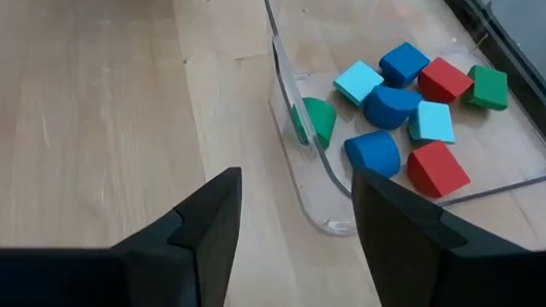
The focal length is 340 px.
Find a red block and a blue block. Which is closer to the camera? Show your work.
Red block: at (436, 174), depth ≈ 24.7 cm
Blue block: at (359, 80), depth ≈ 29.0 cm
Comparison: 24.7 < 29.0
Answer: red block
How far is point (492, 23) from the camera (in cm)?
34.1
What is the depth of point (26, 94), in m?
0.284
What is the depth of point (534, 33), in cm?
30.6
